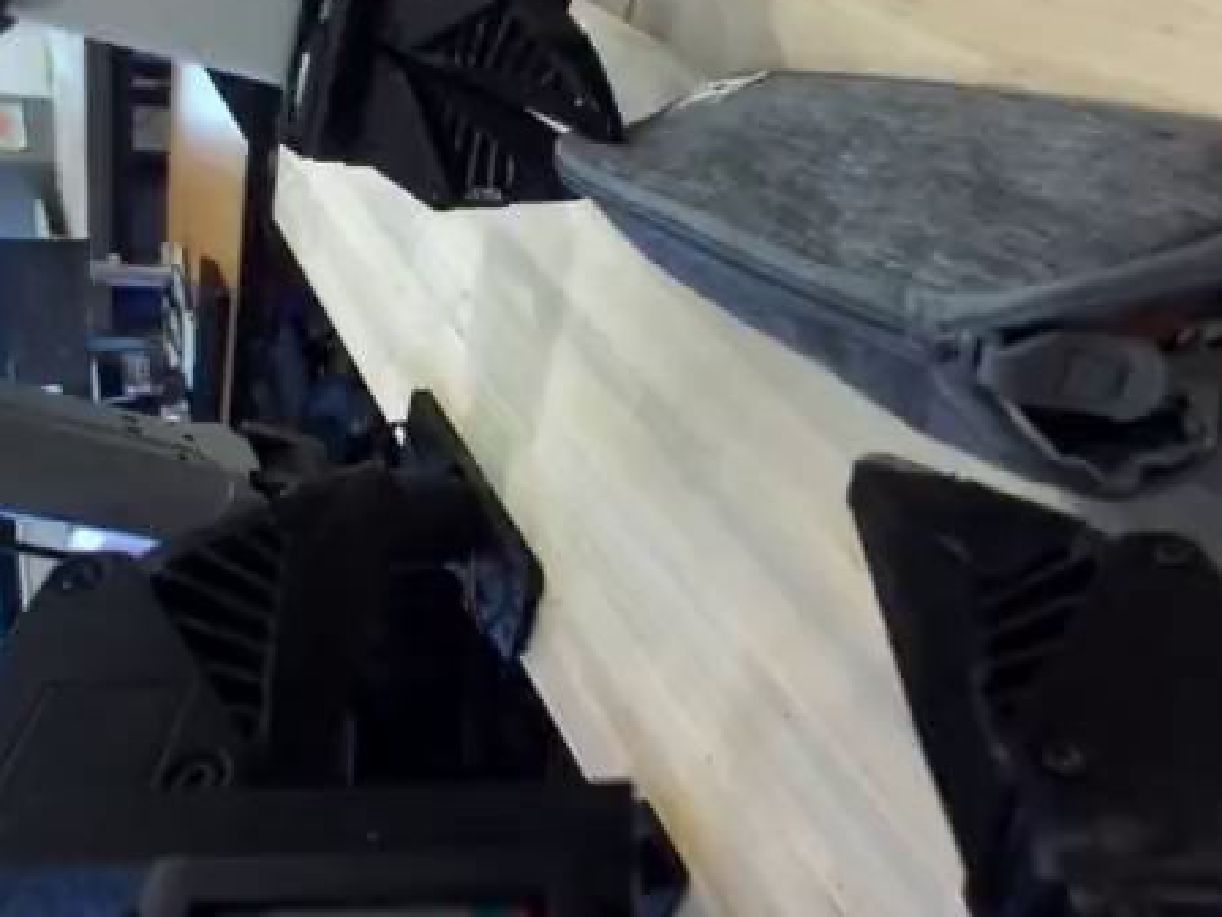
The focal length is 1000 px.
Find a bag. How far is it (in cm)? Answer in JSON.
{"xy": [1002, 246], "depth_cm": 21.2}
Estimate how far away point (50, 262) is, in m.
1.652
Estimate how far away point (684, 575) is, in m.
0.445
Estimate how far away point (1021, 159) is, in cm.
22.4
